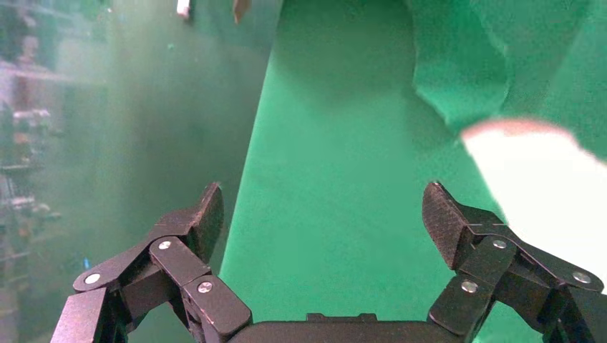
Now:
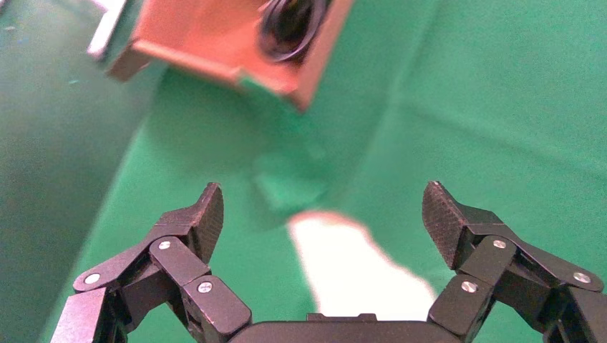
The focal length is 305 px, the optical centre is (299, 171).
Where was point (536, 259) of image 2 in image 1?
on the gripper
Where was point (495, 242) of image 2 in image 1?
on the gripper
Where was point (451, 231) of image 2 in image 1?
on the gripper
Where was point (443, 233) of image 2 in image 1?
on the gripper
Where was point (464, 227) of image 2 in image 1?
on the gripper
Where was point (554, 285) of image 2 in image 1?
on the gripper
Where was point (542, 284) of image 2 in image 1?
on the gripper
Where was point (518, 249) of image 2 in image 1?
on the gripper
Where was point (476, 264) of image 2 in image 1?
on the gripper
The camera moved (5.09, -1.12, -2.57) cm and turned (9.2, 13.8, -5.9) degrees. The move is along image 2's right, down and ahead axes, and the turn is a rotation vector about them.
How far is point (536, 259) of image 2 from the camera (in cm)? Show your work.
Same point in image 1: it moves with the camera, so can't triangulate
Depth by eye ~ 9.9 cm
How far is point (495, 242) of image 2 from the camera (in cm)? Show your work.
Same point in image 1: it moves with the camera, so can't triangulate
Depth by eye ~ 10.5 cm
